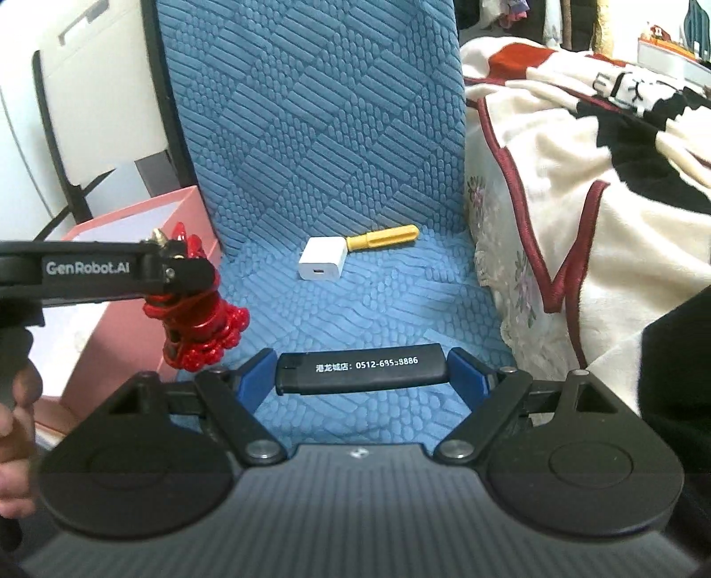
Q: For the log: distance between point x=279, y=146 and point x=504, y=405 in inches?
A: about 15.6 inches
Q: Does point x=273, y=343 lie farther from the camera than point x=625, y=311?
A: yep
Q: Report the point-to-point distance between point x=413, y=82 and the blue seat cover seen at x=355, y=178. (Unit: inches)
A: about 5.6 inches
